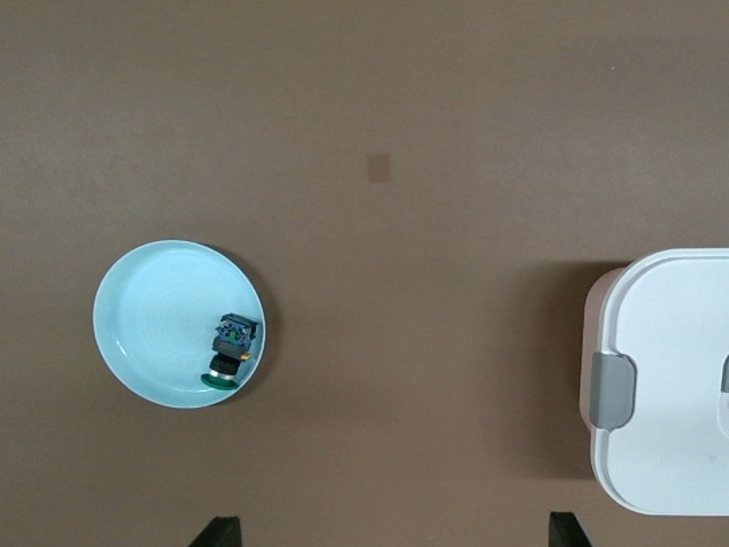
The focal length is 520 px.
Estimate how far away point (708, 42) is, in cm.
53.6
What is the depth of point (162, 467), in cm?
61.0
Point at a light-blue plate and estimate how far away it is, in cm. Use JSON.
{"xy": [161, 302], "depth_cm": 57.3}
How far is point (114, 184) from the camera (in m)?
0.552
